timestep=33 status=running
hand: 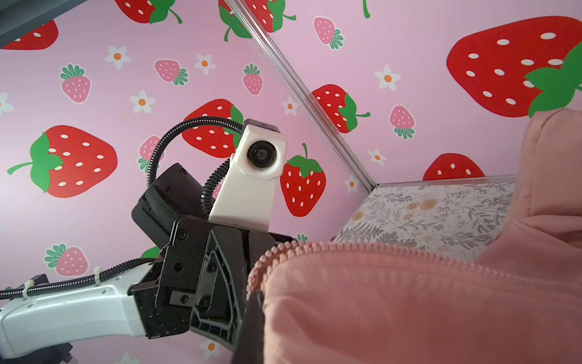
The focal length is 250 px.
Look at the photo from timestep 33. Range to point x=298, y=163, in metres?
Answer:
0.846
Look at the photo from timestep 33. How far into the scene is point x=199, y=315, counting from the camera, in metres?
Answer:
0.163
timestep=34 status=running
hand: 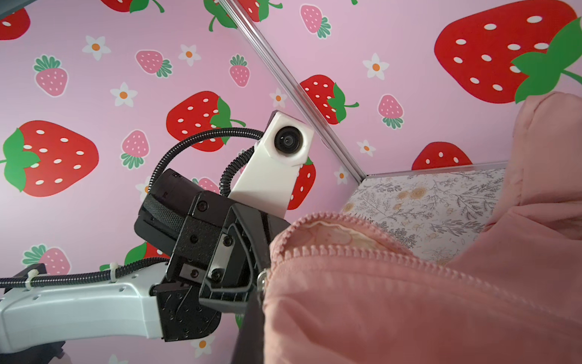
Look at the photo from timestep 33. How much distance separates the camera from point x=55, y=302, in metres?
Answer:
0.243
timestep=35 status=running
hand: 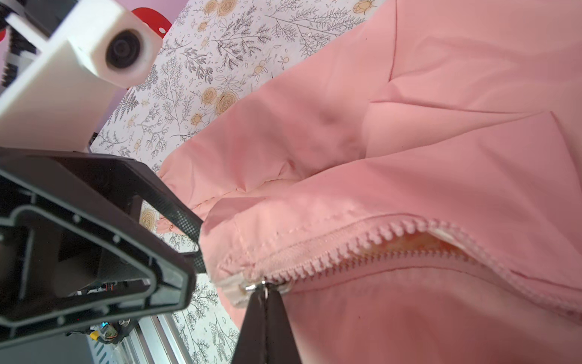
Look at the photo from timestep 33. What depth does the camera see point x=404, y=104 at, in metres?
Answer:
0.642
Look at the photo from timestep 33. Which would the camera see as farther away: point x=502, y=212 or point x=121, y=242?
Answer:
point x=121, y=242
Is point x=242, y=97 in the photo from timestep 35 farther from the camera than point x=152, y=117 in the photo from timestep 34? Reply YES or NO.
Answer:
NO
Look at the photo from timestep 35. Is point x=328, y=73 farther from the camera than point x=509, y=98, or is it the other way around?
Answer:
point x=328, y=73
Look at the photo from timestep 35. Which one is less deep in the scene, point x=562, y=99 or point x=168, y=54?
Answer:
point x=562, y=99
